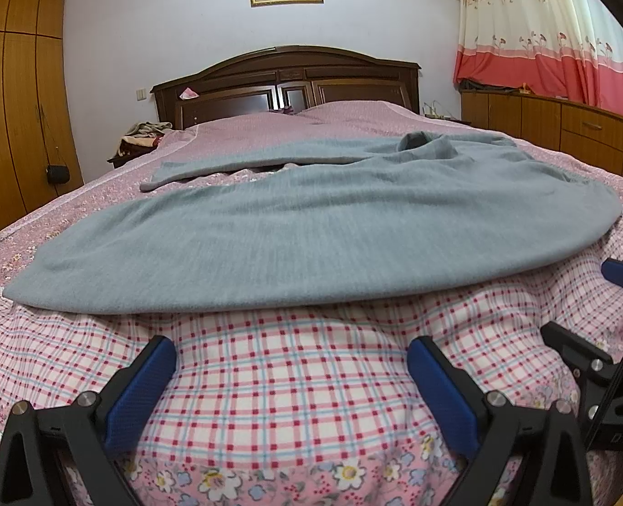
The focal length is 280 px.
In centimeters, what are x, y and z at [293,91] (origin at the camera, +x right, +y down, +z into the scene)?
(-11.1, -120.0, 182.1)

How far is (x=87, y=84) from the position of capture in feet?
4.960

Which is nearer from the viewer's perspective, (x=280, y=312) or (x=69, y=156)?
(x=280, y=312)

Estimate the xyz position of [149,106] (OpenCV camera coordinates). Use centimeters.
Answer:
(-129.6, -121.0, 175.9)

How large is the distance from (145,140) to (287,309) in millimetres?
1877

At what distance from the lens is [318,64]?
5.765 feet

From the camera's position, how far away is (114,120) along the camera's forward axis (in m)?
1.744

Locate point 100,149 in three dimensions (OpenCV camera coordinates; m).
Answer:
(-1.842, -0.935, 1.822)

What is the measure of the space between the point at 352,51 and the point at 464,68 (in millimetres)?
1114

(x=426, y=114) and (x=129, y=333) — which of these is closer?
(x=129, y=333)

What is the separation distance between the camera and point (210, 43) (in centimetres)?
159.6

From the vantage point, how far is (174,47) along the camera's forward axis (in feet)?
5.104

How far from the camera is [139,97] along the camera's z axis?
5.586ft

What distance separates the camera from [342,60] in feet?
5.791

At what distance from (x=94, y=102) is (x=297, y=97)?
71.26 inches

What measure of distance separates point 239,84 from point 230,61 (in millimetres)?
208

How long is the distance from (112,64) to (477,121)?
322.6 centimetres

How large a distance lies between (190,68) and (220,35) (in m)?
0.355

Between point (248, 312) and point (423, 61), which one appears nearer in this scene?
point (248, 312)

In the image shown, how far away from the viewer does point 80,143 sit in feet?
5.715

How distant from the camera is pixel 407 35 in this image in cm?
175.1
